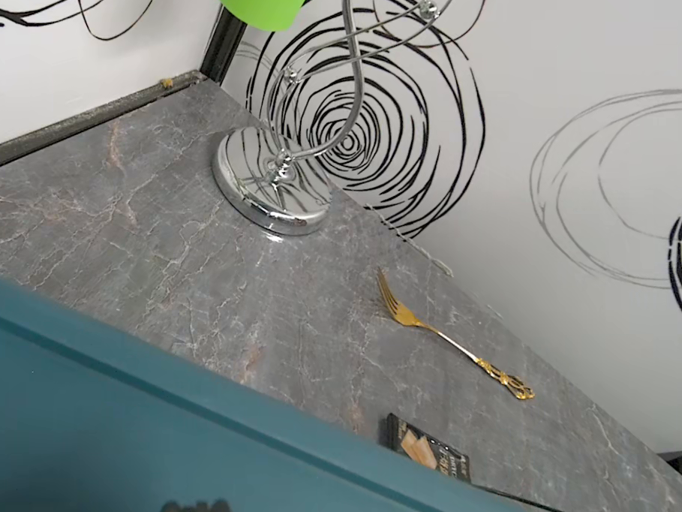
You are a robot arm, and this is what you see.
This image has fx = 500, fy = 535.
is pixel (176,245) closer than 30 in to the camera Yes
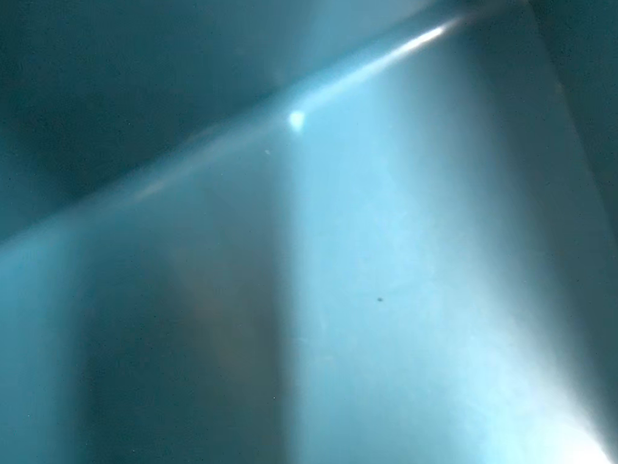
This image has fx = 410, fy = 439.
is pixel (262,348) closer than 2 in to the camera No
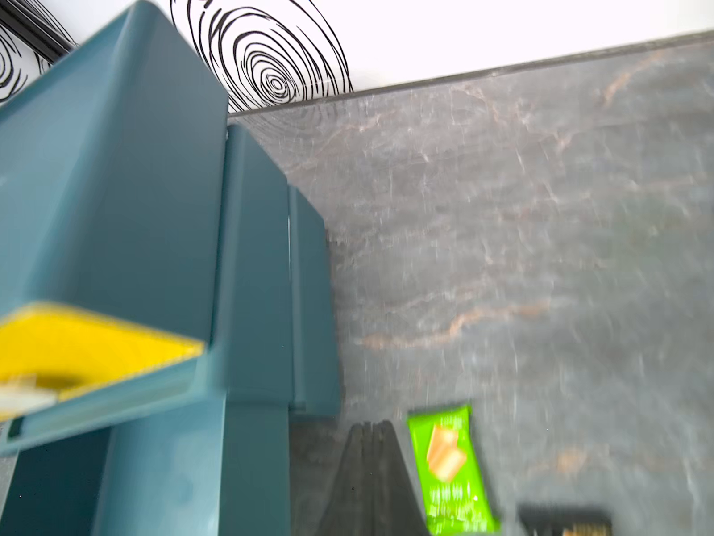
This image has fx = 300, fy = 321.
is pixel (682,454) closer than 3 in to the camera No
